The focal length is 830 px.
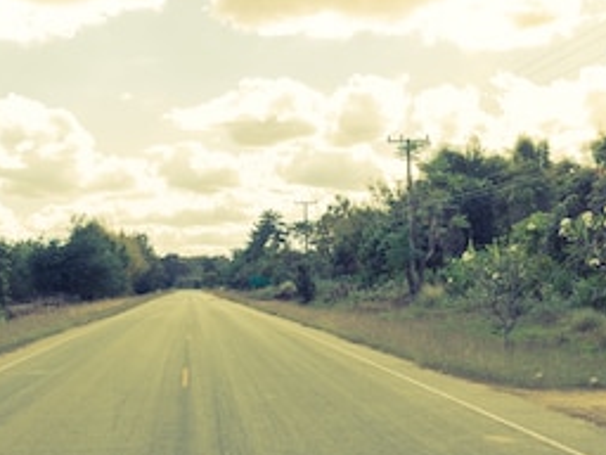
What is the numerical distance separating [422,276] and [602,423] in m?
48.4

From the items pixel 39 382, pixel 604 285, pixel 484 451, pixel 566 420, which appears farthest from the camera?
pixel 604 285

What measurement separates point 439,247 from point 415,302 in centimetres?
1880

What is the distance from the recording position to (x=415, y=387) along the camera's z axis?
52.2ft

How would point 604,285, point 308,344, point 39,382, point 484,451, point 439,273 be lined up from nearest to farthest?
1. point 484,451
2. point 39,382
3. point 308,344
4. point 604,285
5. point 439,273

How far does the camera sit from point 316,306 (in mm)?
61848

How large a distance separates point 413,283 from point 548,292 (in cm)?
983

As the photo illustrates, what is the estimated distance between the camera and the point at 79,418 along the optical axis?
38.9ft

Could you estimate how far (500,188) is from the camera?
227 ft

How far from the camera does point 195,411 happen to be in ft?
41.1

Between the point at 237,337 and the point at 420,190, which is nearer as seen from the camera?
the point at 237,337

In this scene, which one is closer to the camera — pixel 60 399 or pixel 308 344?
pixel 60 399

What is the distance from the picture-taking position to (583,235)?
19486mm

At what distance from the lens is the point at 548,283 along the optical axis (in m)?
44.0

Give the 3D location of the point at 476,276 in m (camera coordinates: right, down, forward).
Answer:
(5.50, 1.59, 27.94)

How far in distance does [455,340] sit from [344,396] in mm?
13658

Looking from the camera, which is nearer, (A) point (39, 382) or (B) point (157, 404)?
(B) point (157, 404)

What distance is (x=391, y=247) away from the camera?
64464 mm

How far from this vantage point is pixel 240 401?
13582 mm

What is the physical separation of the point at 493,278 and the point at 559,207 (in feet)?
73.4

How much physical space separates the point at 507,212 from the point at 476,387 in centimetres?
5785

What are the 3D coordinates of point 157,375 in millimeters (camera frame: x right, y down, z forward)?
(-3132, 3176, 17476)

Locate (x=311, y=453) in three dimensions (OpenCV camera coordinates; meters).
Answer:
(0.07, 2.55, 9.41)
